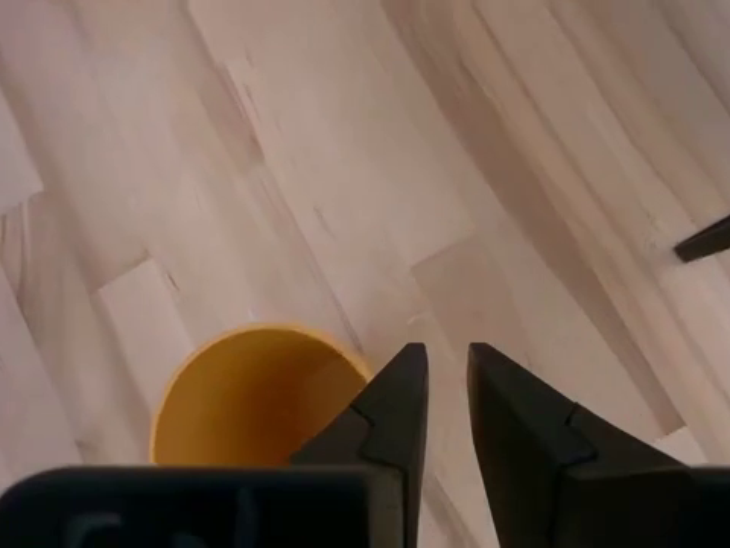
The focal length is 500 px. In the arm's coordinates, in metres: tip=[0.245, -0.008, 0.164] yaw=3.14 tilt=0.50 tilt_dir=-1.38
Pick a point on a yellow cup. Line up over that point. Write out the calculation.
Yellow cup: pixel (263, 387)
Spot straight below the gripper: (457, 349)
Offset right in the image ≈ -0.094 m
Offset up in the image ≈ -0.018 m
Image right, in the arm's axes = (cos(yaw), sin(yaw)) = (cos(3.14), sin(3.14)) = (-1.000, 0.002)
Image up, in the arm's axes = (-sin(yaw), cos(yaw)) = (-0.002, -1.000)
Move = offset right * image right + offset up * image up = -0.094 * (-1.000, 0.002) + (-0.018) * (-0.002, -1.000) = (0.094, 0.018) m
New position = tip + move = (0.245, -0.008) + (0.094, 0.018) = (0.339, 0.010) m
Length of the move = sqrt(0.094^2 + 0.018^2) = 0.096 m
Lined up already (within 0.02 m)? 0.096 >= 0.02, so no
